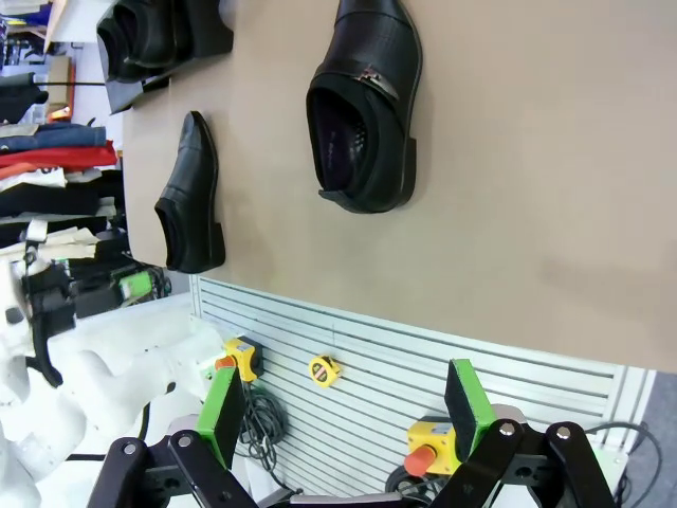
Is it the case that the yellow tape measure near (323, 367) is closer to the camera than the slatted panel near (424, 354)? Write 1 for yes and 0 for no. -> 0
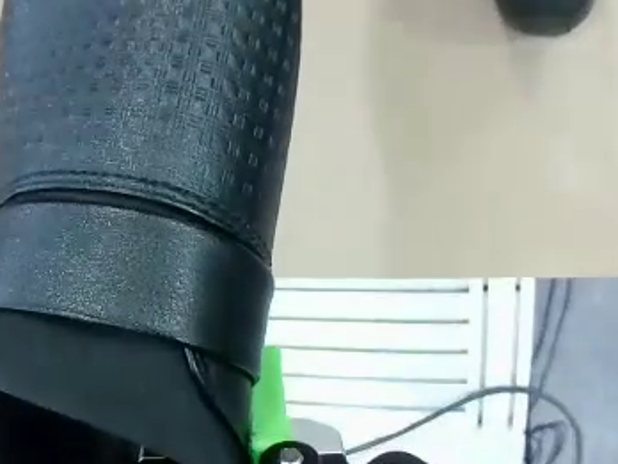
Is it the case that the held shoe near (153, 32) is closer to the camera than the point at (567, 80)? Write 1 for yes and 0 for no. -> 1
